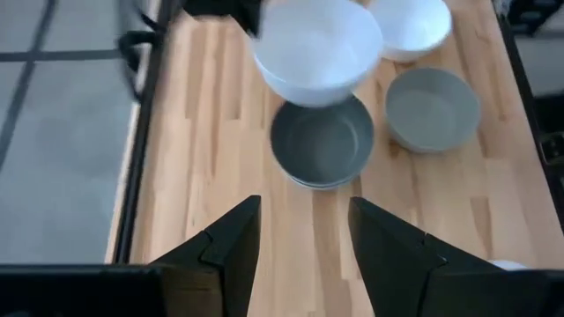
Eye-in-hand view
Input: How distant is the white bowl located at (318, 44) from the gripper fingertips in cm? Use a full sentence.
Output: The Euclidean distance from the gripper fingertips to the white bowl located at (318, 44) is 33.0 cm.
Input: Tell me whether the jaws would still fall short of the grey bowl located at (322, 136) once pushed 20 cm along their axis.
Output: yes
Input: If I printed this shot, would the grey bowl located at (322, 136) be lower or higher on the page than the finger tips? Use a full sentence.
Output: In the shot, the grey bowl located at (322, 136) appears higher than the finger tips.
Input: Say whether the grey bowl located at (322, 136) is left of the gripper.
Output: no
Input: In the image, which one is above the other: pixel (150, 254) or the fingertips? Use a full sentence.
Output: In the image, the fingertips are above pixel (150, 254).
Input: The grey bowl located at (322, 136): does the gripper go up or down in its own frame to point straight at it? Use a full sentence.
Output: In gripper coordinates, the vertical direction toward the grey bowl located at (322, 136) is down.
